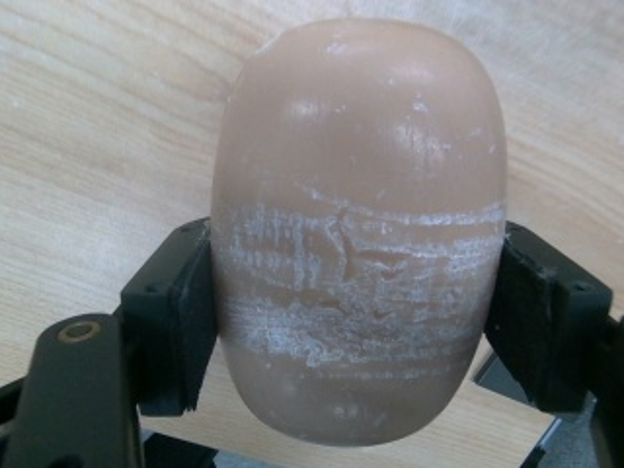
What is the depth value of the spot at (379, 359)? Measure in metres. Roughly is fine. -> 0.08 m from the camera.
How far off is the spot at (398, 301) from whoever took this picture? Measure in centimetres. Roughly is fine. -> About 7 cm.
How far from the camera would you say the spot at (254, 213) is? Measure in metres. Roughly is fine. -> I'd estimate 0.07 m.
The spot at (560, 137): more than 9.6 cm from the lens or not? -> yes
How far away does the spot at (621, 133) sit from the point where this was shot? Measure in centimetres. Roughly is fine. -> I'd estimate 12 cm.
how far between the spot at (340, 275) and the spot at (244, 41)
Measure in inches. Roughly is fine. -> About 3 in apart.
